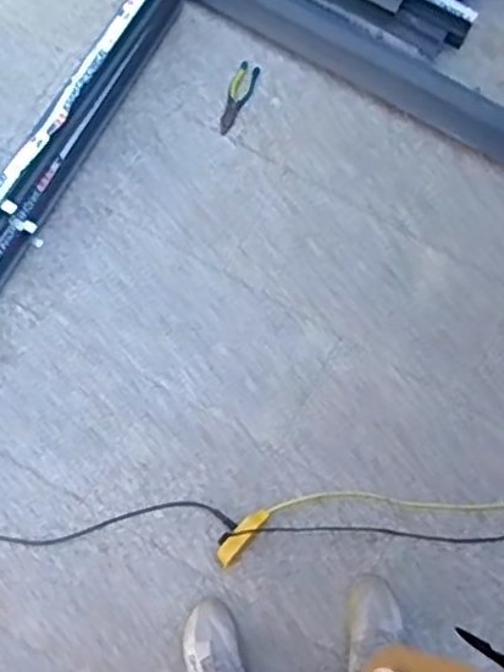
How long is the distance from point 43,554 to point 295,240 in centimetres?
88.5

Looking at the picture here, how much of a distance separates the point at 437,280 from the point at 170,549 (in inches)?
33.02

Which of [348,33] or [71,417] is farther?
[348,33]

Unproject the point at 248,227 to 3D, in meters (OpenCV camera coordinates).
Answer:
(-0.013, -0.243, 1.699)

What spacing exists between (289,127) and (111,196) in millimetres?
451

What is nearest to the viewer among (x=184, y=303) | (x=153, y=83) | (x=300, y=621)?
(x=300, y=621)

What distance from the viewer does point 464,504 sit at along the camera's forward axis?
1553mm

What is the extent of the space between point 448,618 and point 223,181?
1069 mm

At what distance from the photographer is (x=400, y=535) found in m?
1.52

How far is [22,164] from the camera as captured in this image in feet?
4.98

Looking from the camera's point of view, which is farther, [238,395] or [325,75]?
[325,75]

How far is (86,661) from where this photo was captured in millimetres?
1383

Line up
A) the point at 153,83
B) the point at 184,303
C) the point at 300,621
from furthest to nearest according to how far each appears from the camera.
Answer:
the point at 153,83
the point at 184,303
the point at 300,621

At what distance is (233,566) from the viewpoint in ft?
4.77

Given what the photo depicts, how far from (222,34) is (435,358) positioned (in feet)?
3.08

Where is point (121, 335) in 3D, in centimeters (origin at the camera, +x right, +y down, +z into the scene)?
(-28.8, 0.2, 158.0)

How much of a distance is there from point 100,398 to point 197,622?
503 mm

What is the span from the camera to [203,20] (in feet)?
6.04

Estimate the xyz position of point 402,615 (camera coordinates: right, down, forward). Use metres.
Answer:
(0.303, 0.570, 1.470)

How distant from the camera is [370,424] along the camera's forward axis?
157.4cm

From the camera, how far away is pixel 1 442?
1.49m

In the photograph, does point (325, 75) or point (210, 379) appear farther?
point (325, 75)

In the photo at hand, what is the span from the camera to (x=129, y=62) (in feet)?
5.60
